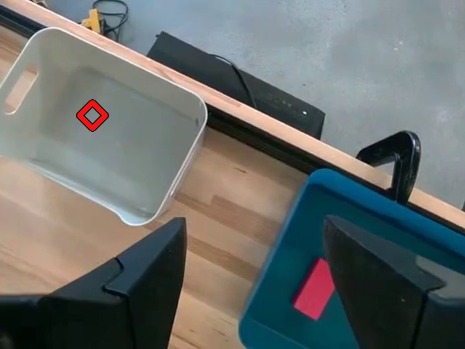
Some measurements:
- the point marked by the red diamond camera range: 379 millimeters.
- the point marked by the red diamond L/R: Left.
